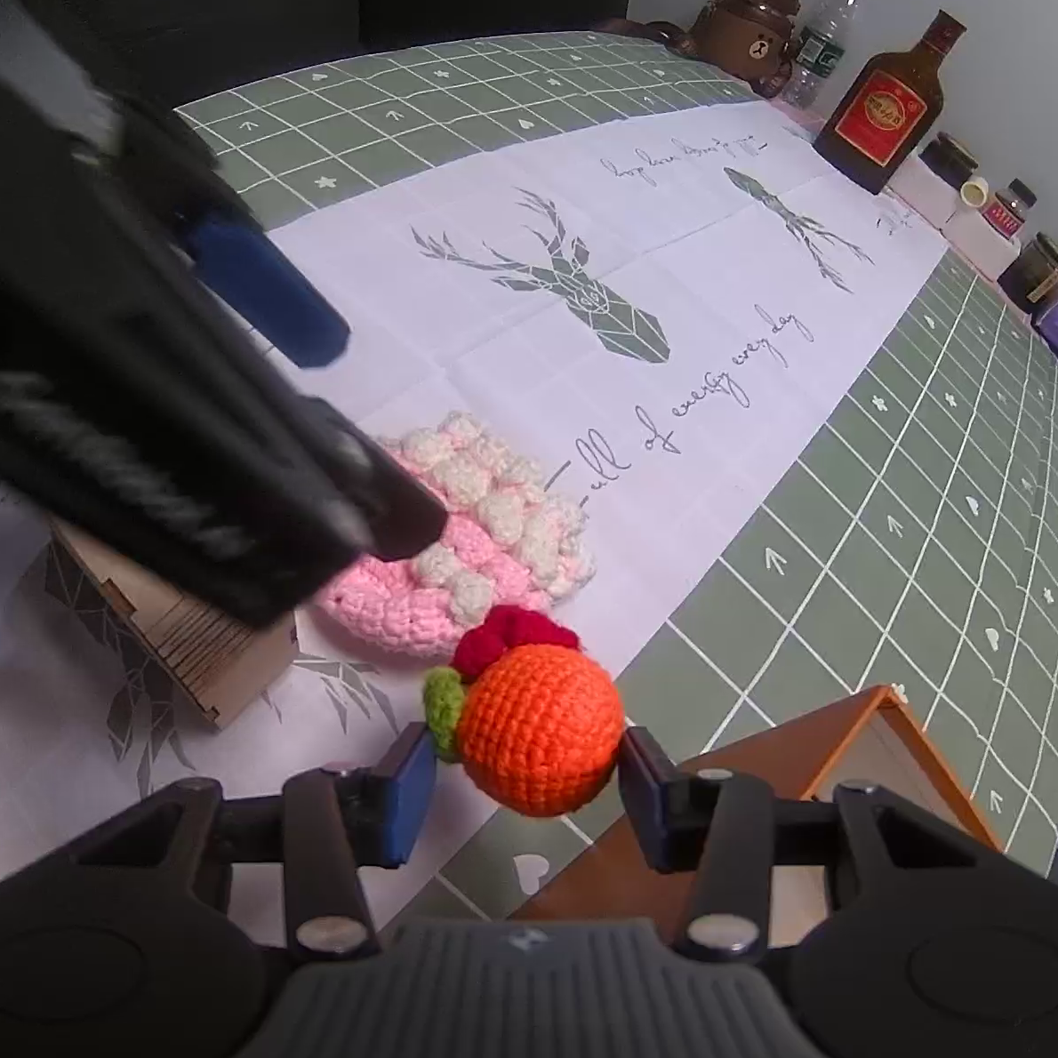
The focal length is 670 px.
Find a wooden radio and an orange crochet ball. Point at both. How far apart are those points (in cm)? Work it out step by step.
Wooden radio: pixel (185, 635), depth ≈ 15.6 cm
Orange crochet ball: pixel (541, 730), depth ≈ 13.4 cm
Gap in the image plane ≈ 9.3 cm
Depth gap = 15.6 - 13.4 = 2.2 cm
Distance = sqrt(gap in the image plane^2 + depth gap^2) = sqrt(9.3^2 + 2.2^2) = 9.6 cm
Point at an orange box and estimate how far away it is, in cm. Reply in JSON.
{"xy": [798, 759], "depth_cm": 15.7}
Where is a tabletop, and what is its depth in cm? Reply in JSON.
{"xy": [941, 484], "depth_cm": 39.5}
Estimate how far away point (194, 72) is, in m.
0.350
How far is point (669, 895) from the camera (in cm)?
13.1
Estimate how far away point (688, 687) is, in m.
0.275
